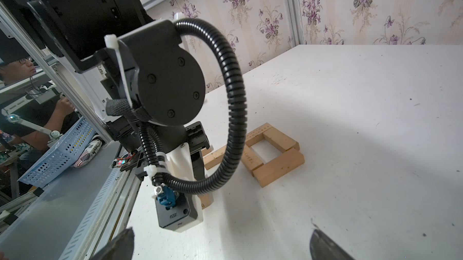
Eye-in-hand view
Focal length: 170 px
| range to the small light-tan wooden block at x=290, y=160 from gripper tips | 8 in |
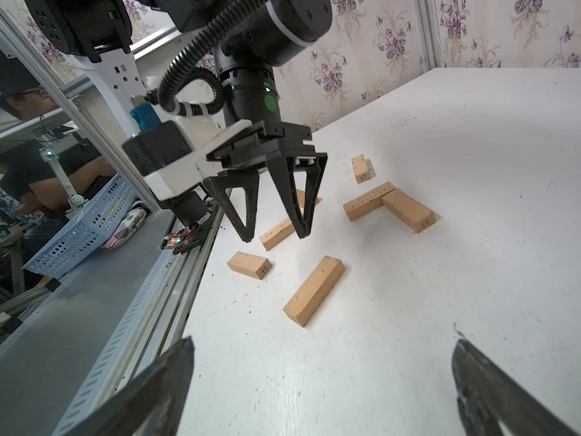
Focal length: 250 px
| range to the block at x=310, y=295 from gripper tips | 7 in |
